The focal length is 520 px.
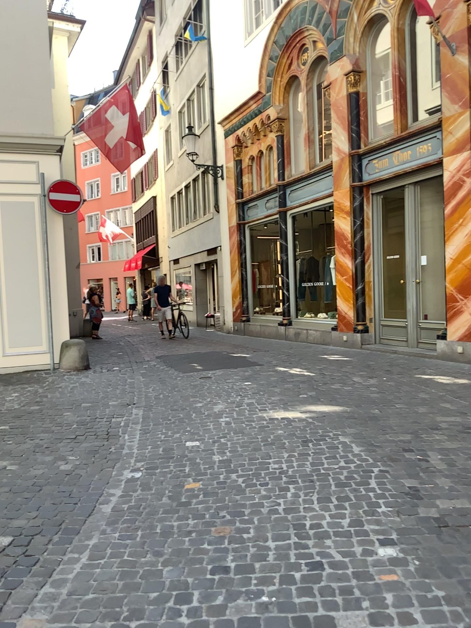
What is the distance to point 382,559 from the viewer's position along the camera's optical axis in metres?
2.42

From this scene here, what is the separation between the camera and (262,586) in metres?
2.25

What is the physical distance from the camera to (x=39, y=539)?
282 cm

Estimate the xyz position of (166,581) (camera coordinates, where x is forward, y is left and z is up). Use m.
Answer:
(2.34, 0.31, -1.21)

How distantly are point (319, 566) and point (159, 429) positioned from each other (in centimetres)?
259

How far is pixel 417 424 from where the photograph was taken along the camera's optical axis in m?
4.48

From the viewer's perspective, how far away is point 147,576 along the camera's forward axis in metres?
2.40

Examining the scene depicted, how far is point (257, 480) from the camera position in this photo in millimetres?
3439

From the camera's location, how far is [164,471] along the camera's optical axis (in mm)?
3719

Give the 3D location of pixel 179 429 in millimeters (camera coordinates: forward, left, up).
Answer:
(4707, 518, -1056)

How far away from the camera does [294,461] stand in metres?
3.77

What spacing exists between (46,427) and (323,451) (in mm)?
2644

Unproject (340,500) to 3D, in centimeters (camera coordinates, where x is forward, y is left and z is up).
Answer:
(306, -61, -111)

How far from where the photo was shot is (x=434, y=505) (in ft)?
9.69

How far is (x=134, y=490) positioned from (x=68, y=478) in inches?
22.5
